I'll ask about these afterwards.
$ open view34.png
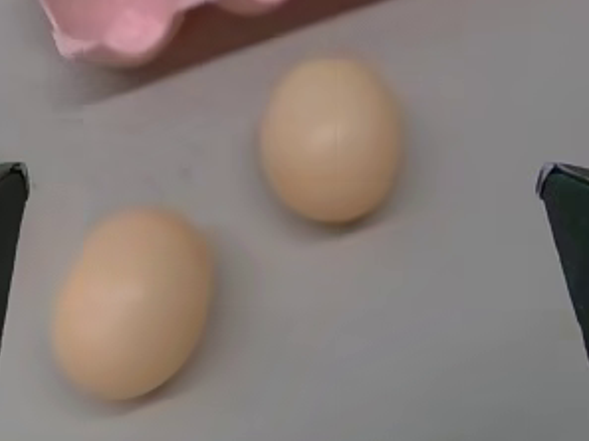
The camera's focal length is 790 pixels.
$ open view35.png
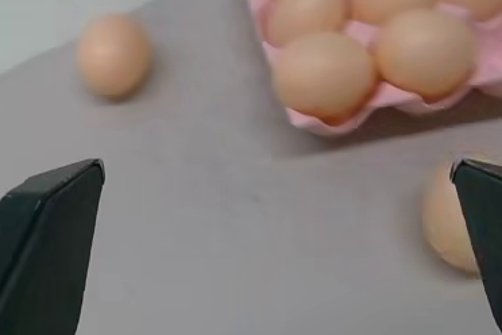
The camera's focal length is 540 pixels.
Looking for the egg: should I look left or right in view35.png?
left
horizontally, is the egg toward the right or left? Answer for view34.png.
left
